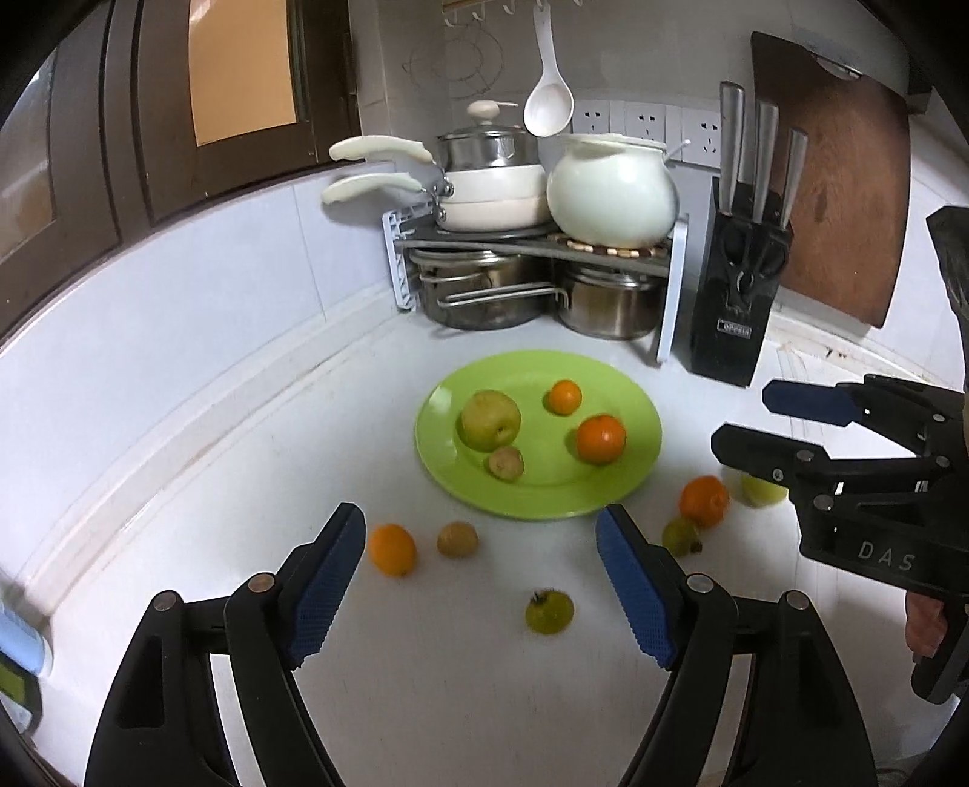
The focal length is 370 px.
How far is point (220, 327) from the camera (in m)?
0.344
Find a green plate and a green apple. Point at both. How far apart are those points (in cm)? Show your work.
Green plate: at (556, 487), depth ≈ 27.4 cm
Green apple: at (489, 416), depth ≈ 29.4 cm
Difference in the image plane ≈ 7.3 cm
Depth difference = 29.4 − 27.4 = 2.0 cm
Straight-line distance = √(difference in the image plane² + depth difference²) = √(7.3² + 2.0²) = 7.6 cm
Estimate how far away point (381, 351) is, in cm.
48.7
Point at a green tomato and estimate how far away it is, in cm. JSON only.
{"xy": [550, 610], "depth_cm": 18.9}
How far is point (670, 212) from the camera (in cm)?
31.8
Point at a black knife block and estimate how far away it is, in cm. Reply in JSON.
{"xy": [734, 301], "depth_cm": 32.4}
